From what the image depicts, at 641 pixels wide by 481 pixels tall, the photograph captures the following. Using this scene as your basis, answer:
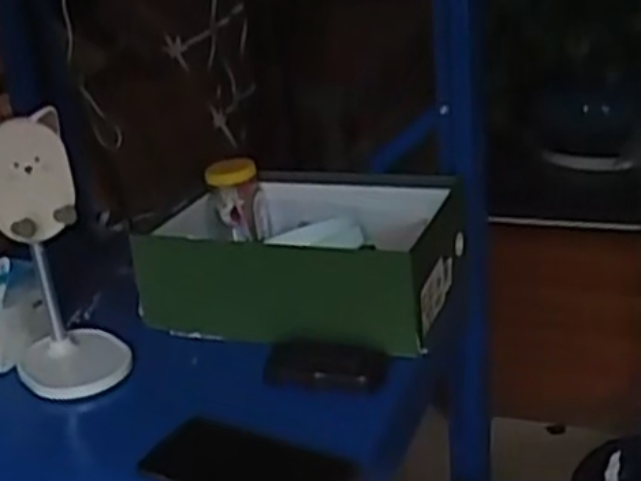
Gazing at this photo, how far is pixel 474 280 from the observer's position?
1.03m

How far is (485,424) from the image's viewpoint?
4.120 ft

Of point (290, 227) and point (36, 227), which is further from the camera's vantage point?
point (290, 227)

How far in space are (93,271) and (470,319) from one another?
44.5cm

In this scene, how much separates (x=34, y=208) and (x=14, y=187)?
26mm

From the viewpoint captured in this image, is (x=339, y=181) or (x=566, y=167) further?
(x=566, y=167)

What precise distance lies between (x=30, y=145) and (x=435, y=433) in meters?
0.66

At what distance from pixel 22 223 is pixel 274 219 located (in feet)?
1.11

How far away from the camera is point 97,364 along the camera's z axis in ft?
2.92

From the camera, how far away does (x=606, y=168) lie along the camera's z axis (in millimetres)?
1699

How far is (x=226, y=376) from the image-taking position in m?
0.82

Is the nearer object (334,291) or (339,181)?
(334,291)

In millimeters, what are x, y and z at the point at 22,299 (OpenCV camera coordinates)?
(-303, 60, 919)

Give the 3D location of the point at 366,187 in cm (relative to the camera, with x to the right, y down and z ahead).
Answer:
(5.1, -5.8, 100.3)

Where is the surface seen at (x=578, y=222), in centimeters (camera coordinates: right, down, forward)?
(45.3, -3.2, 158.8)

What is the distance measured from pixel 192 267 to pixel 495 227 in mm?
735

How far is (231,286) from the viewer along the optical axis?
2.915 feet

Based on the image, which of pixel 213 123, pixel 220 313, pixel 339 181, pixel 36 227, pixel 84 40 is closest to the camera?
pixel 36 227

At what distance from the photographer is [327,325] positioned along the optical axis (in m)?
0.91

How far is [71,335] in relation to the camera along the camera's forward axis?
3.078ft

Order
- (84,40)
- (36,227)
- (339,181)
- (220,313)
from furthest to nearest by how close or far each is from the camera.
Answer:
(84,40) → (339,181) → (220,313) → (36,227)

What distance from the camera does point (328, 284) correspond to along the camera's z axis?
85.7 cm

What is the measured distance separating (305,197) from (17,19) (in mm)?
484
